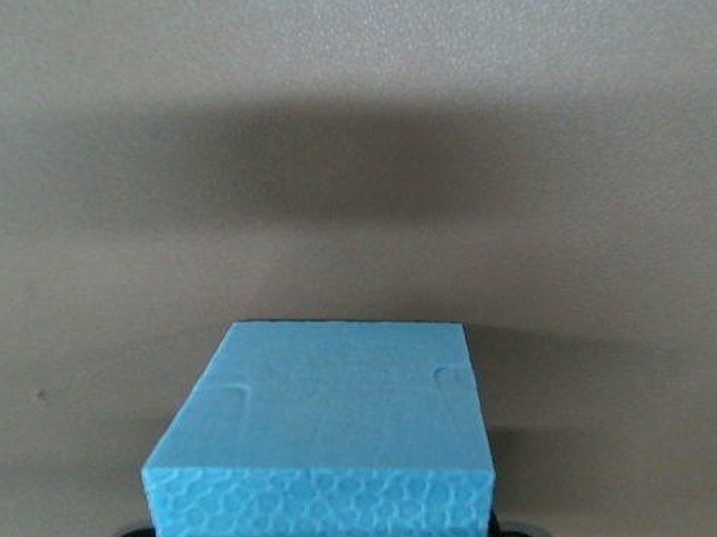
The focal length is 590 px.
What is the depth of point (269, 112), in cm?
13.6
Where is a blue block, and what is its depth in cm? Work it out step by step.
Location: (321, 478)
Opposite edges: (144, 472), (493, 472)
Span in pixels = 493 - 144 = 349 px
Physical span: about 6.0 cm
Distance from the camera = focal length * physical span / span in pixels = 590 * 6.0 / 349 = 10.1 cm
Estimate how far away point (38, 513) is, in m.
0.18
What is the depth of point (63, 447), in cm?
16.8
